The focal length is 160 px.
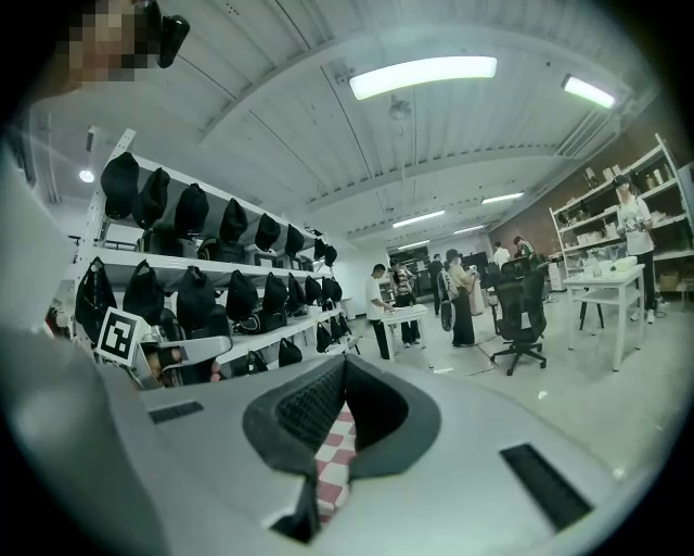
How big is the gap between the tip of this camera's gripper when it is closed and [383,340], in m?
2.527

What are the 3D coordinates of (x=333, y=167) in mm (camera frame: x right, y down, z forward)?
(-186, -1494, 2028)

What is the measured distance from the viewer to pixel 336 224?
3.922 m

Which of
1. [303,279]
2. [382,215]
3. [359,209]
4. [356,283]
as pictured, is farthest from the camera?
[356,283]

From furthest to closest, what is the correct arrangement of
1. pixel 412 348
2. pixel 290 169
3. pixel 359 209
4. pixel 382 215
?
1. pixel 382 215
2. pixel 359 209
3. pixel 412 348
4. pixel 290 169

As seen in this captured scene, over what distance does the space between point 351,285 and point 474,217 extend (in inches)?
164.63

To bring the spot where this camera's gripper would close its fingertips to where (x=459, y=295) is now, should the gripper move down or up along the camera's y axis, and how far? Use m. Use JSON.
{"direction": "down", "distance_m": 0.244}

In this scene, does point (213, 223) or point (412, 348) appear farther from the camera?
point (412, 348)

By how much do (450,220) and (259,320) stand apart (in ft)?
16.780

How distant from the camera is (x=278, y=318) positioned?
1.152 meters

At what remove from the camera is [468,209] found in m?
3.575

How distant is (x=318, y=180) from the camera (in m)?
2.234

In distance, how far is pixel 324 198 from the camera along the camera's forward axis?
8.610 ft

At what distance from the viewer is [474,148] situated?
1.725 meters

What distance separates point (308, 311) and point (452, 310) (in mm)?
2047

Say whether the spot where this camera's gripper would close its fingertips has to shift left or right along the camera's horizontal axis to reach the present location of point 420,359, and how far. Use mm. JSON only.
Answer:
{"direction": "right", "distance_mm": 1075}

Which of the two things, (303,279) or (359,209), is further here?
(359,209)

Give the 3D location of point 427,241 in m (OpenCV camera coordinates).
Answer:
(2.374, -0.997, 4.467)

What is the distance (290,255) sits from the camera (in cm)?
126.0

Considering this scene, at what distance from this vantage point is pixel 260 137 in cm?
127.9

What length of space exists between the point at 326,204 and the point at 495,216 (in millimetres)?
5043

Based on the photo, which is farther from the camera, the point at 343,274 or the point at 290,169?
the point at 343,274

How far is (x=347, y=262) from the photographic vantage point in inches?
183.48

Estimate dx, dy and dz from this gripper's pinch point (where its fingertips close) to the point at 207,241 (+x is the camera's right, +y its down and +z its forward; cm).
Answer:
(-82.3, -25.5, 68.7)

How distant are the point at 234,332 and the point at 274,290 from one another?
548 millimetres

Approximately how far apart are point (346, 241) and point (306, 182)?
2.348 metres

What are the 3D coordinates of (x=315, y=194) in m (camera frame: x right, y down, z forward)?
(-0.536, -1.358, 2.568)
